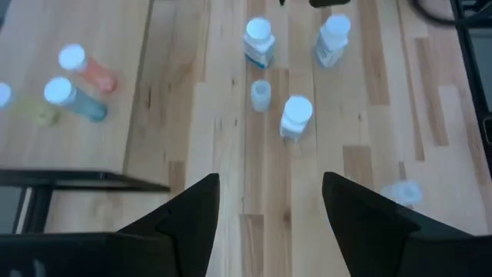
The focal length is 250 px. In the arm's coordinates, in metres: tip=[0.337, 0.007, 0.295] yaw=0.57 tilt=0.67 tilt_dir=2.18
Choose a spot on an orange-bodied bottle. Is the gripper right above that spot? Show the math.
Orange-bodied bottle: at (74, 61)
Where the gripper would land: (263, 212)
Gap right in the picture ≈ -0.186 m
Gap up in the picture ≈ 0.136 m
Picture right, in the arm's axes = (cos(yaw), sin(yaw)) = (cos(0.57), sin(0.57)) = (0.842, 0.540)
Picture up, in the arm's axes = (-sin(yaw), cos(yaw)) = (-0.540, 0.842)
Move = gap right * picture right + gap up * picture up = -0.186 * (0.842, 0.540) + 0.136 * (-0.540, 0.842) = (-0.230, 0.014) m
Target = tip + move = (0.337, 0.007) + (-0.230, 0.014) = (0.107, 0.021) m
Distance to move = sqrt((-0.230)^2 + 0.014^2) = 0.230 m
Lined up (within 0.02 m)? 0.230 >= 0.02, so no
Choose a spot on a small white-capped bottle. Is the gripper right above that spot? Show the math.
Small white-capped bottle: at (332, 41)
Where the gripper would land: (263, 212)
Gap right in the picture ≈ 0.118 m
Gap up in the picture ≈ 0.260 m
Picture right, in the arm's axes = (cos(yaw), sin(yaw)) = (cos(0.57), sin(0.57)) = (0.842, 0.540)
Picture up, in the arm's axes = (-sin(yaw), cos(yaw)) = (-0.540, 0.842)
Move = gap right * picture right + gap up * picture up = 0.118 * (0.842, 0.540) + 0.260 * (-0.540, 0.842) = (-0.041, 0.283) m
Target = tip + move = (0.337, 0.007) + (-0.041, 0.283) = (0.296, 0.290) m
Distance to move = sqrt((-0.041)^2 + 0.283^2) = 0.286 m
Lined up (within 0.02 m)? 0.286 >= 0.02, so no
